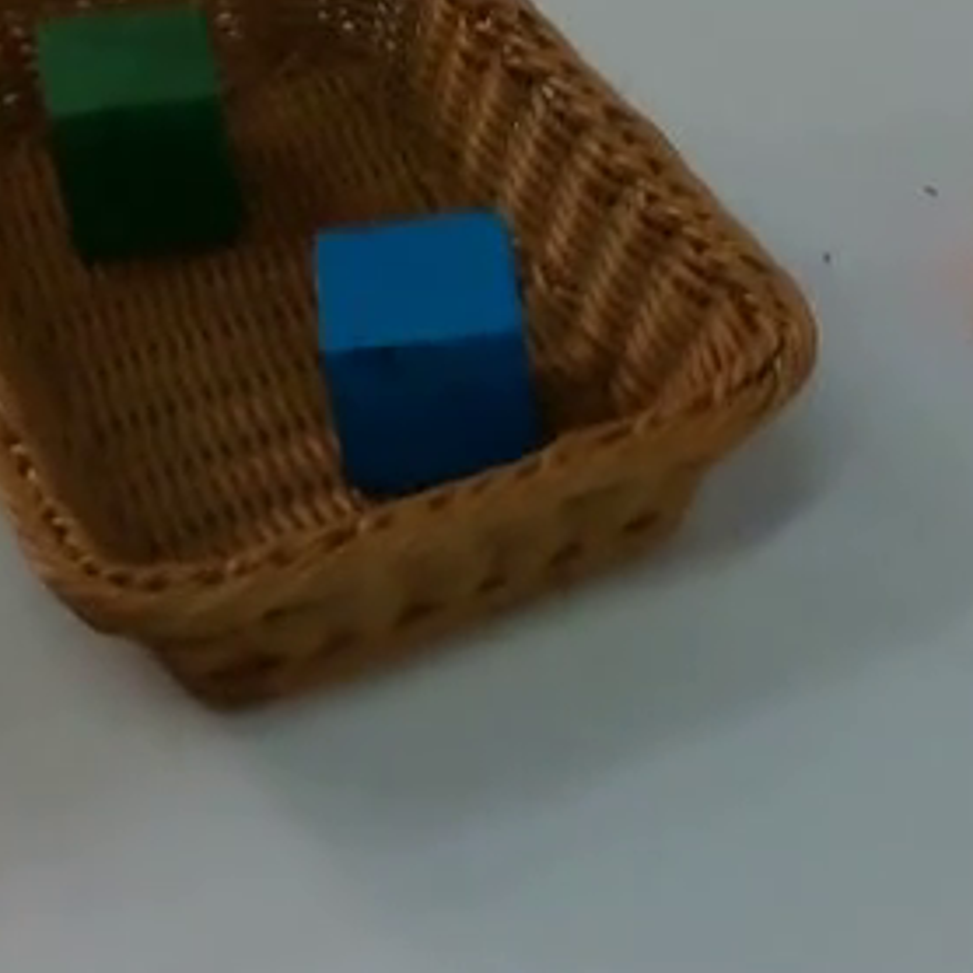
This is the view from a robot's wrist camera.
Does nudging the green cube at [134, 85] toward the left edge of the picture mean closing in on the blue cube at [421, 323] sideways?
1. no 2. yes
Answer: 1.
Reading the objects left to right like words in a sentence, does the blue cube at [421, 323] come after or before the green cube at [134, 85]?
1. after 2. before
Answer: 1.
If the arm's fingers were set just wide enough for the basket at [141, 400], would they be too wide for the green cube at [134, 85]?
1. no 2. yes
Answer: 2.
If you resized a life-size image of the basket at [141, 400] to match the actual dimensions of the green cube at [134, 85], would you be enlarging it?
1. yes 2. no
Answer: 2.
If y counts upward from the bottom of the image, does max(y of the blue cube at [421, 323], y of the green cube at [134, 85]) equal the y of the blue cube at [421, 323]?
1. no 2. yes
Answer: 1.
